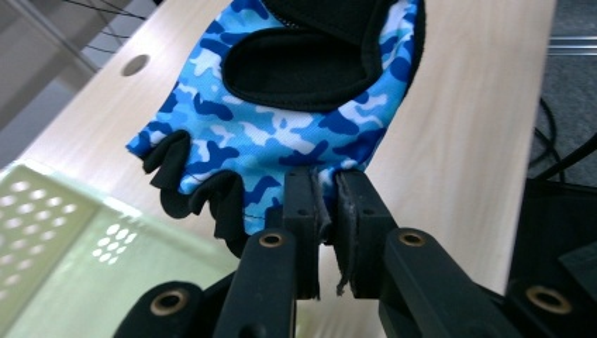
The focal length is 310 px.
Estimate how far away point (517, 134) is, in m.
0.221
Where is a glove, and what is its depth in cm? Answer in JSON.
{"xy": [285, 99], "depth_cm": 9.1}
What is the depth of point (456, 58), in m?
0.274
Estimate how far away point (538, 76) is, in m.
0.239
